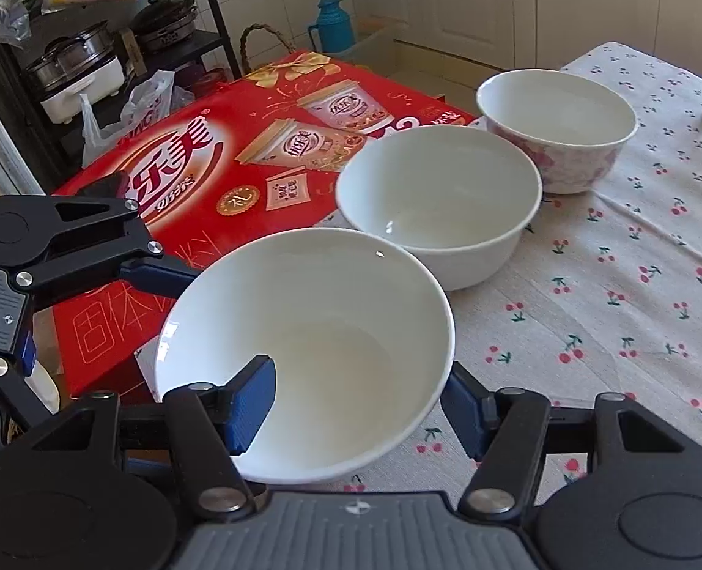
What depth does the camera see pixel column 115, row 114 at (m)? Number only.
0.967
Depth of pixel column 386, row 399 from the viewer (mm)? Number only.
158
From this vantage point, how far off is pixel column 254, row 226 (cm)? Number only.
36.0
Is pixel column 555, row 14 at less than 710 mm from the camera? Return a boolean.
false
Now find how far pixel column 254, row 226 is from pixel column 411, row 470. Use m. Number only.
0.237
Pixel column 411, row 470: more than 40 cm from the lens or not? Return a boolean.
false
